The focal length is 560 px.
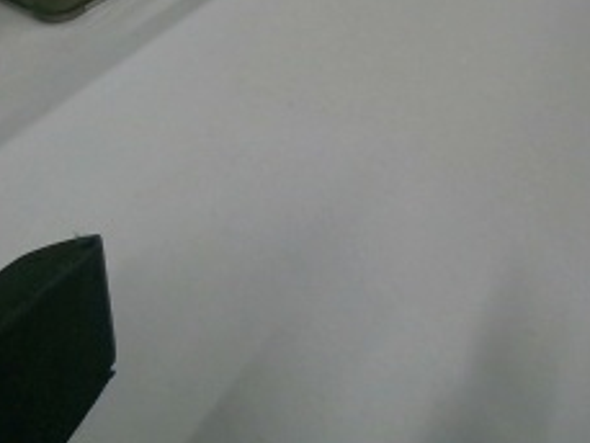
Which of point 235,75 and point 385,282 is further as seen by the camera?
point 235,75

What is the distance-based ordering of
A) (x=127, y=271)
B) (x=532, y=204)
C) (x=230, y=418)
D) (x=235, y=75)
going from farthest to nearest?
1. (x=235, y=75)
2. (x=532, y=204)
3. (x=127, y=271)
4. (x=230, y=418)

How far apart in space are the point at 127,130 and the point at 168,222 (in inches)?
1.54

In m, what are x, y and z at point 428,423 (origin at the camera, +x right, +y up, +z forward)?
(0.030, -0.045, 0.124)

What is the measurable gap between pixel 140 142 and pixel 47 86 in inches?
1.62

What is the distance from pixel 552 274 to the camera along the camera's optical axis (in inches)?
5.88

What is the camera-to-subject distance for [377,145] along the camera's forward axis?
176 millimetres

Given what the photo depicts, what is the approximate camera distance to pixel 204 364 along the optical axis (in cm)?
13.0

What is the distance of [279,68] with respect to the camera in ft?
0.647

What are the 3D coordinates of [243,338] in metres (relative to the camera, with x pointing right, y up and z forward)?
(-0.012, -0.028, 0.135)

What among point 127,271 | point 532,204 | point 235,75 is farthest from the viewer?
point 235,75

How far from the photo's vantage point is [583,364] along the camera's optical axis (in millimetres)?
134

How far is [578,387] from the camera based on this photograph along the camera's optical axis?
0.426 ft

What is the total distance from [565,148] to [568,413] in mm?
92

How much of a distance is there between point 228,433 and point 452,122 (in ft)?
0.401

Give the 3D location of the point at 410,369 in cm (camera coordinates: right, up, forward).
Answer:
(2.8, -3.5, 13.1)

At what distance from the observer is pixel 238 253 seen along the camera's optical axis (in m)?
0.149

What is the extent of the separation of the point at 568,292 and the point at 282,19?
14.3 centimetres

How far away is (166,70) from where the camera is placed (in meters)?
0.193

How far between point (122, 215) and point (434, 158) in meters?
0.095

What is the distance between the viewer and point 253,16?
21.5cm

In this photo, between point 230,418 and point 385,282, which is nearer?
point 230,418

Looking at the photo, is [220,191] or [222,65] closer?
[220,191]
